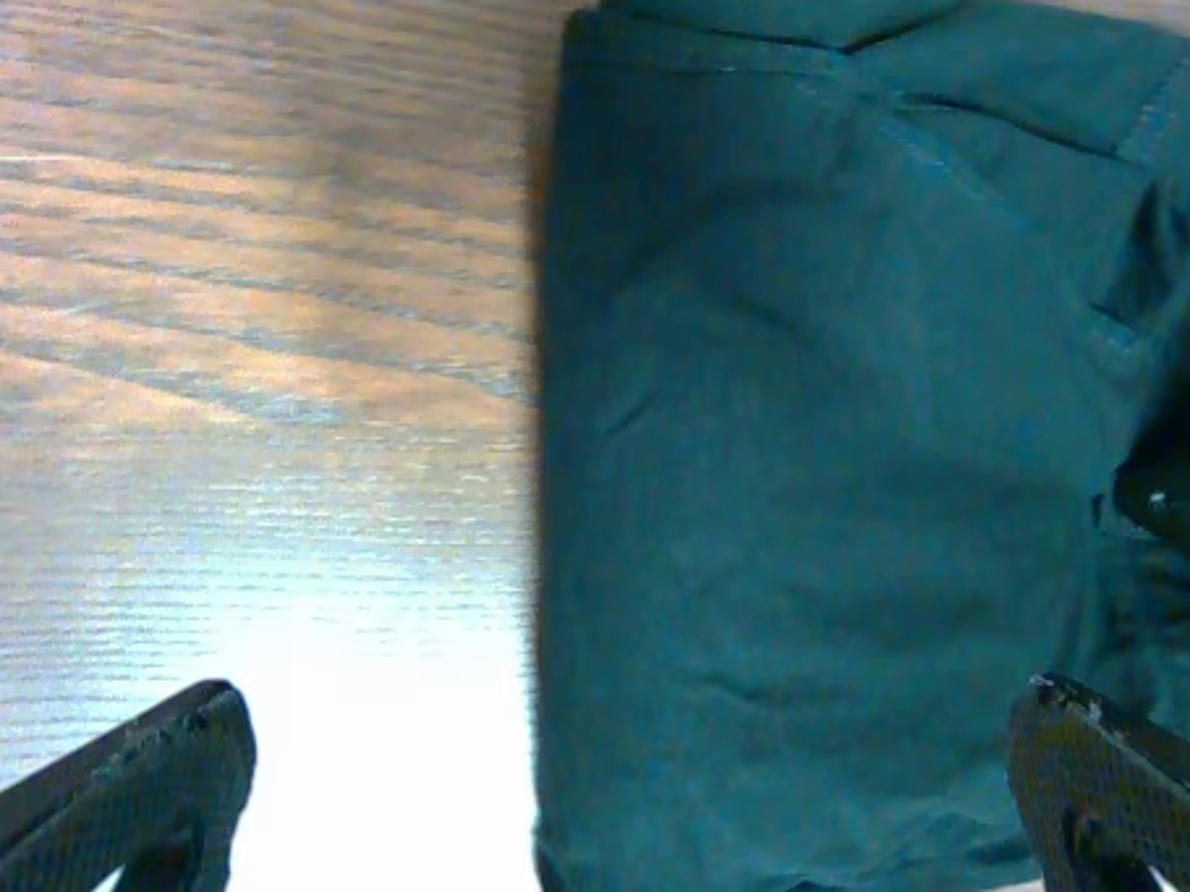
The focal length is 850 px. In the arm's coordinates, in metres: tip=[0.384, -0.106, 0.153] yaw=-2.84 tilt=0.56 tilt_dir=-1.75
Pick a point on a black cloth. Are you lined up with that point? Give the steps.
Black cloth: at (974, 241)
Spot straight below the gripper: (479, 552)
Offset right in the picture ≈ 0.164 m
Offset up in the picture ≈ 0.103 m
Picture right, in the arm's axes = (cos(yaw), sin(yaw)) = (cos(-2.84), sin(-2.84)) = (-0.955, -0.297)
Picture up, in the arm's axes = (-sin(yaw), cos(yaw)) = (0.297, -0.955)
Move = offset right * picture right + offset up * picture up = 0.164 * (-0.955, -0.297) + 0.103 * (0.297, -0.955) = (-0.126, -0.147) m
Goal = tip + move = (0.384, -0.106) + (-0.126, -0.147) = (0.258, -0.253) m
Distance to move = sqrt((-0.126)^2 + (-0.147)^2) = 0.194 m
Lined up (within 0.02 m)? 0.194 >= 0.02, so no
